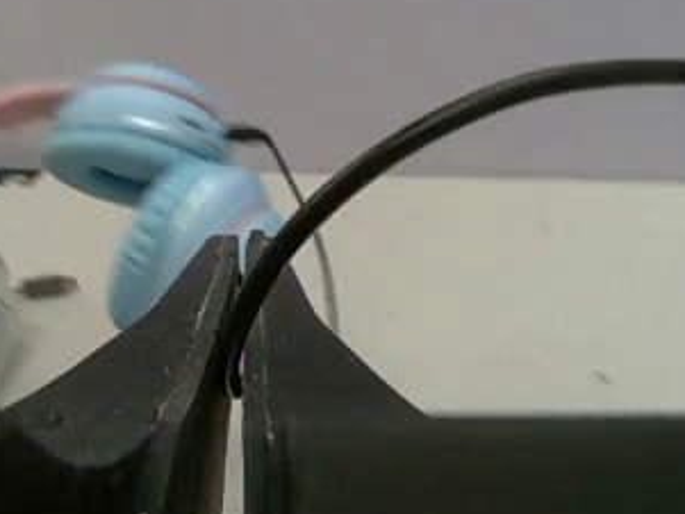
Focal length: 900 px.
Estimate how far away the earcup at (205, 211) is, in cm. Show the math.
Physical size ≈ 7.2 cm
Endpoints: (115, 271), (258, 177)
Size in the image = √((258 − 115)² + (271 − 177)²) = 171 px
Depth = focal length × physical size / size in the image = 900 × 7.2 / 171 = 37.9 cm
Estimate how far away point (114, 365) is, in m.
0.090
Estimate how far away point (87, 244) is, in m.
0.813
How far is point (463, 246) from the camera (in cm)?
68.2
